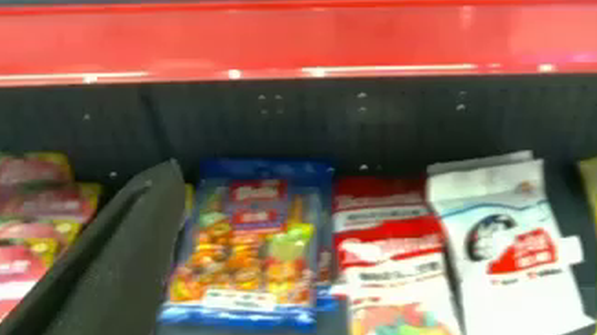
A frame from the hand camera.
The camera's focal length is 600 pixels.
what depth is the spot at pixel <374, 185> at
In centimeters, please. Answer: Roughly 77.9 centimeters.
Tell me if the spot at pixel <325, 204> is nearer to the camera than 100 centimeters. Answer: yes
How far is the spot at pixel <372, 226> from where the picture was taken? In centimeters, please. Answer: Roughly 68.3 centimeters.
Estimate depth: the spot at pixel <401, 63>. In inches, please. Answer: Roughly 12.5 inches.
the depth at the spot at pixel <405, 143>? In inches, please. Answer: Estimated at 30.4 inches.
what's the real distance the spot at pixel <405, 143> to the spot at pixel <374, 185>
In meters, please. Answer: That's roughly 0.068 meters.
